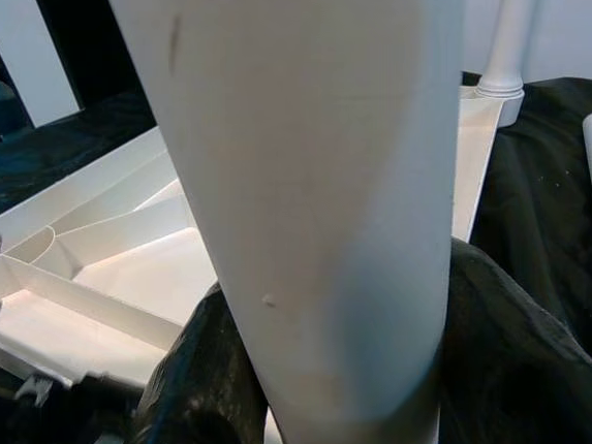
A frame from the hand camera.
(1) What's the range from the camera to the spot at pixel (52, 348)?
Solution: Approximately 0.225 m.
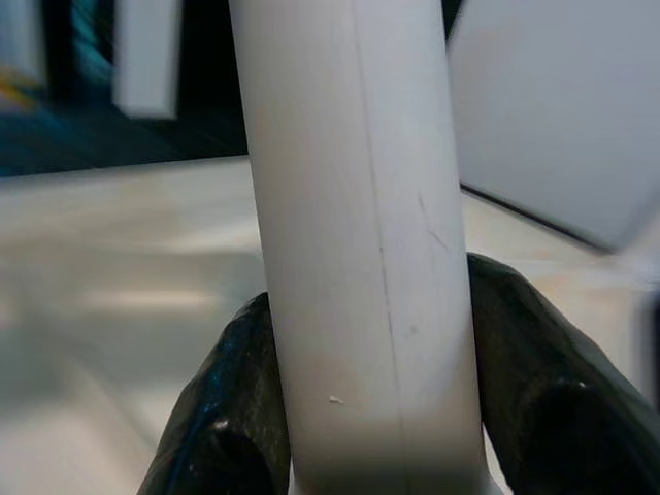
(2) What's the range from the camera to the spot at pixel (542, 411)?
Solution: Approximately 0.057 m.
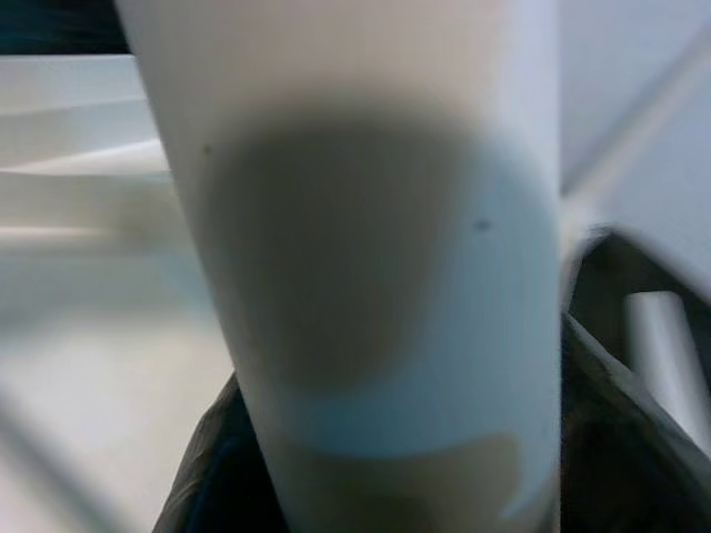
(3) What's the range from the camera to the spot at pixel (497, 98)?
Solution: Approximately 0.058 m.
